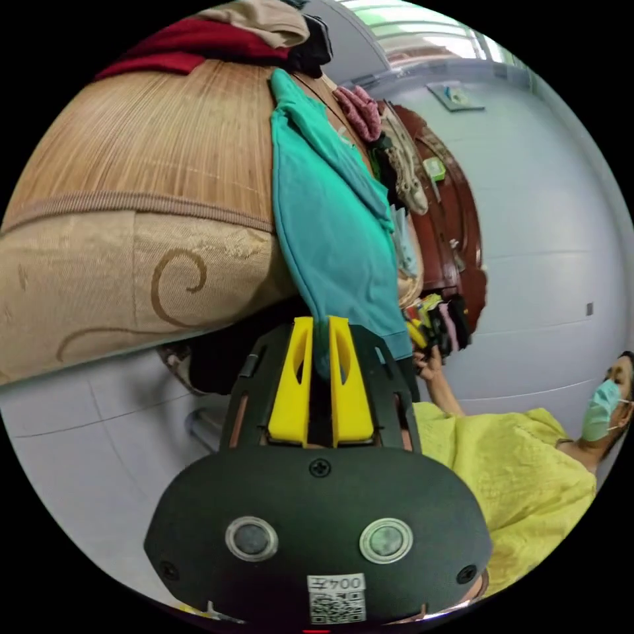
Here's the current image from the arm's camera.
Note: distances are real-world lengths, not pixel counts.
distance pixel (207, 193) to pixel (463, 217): 161.6 centimetres.
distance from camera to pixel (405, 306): 101.0 centimetres.
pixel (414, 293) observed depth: 103.9 centimetres.
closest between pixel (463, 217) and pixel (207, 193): Pixel (207, 193).
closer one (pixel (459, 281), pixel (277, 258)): Pixel (277, 258).
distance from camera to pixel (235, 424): 6.2 centimetres.
